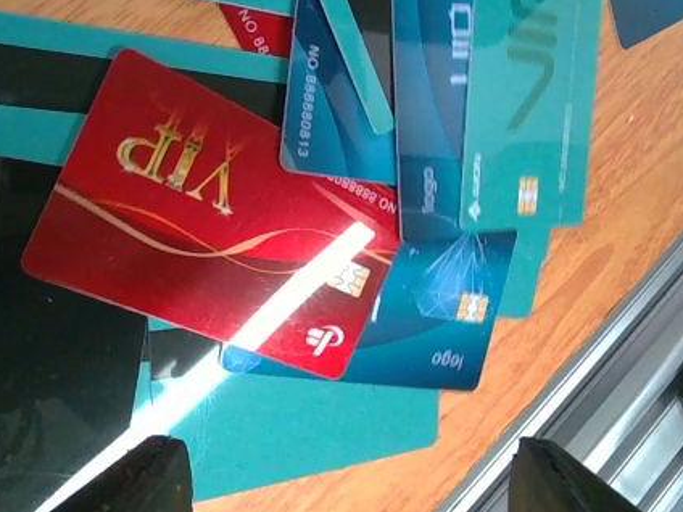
If the image is revealed gradually from the bottom up, which of the black card at (2, 374) or the red VIP card at (174, 221) appears first?
the black card

If a vertical line is drawn on the image halfway between the black card at (2, 374) and the red VIP card at (174, 221), is the black card at (2, 374) to its right or left?
left

If I flick the red VIP card at (174, 221) sideways toward whichever left-or-right border of the image is farthest, does it go left or right?
right

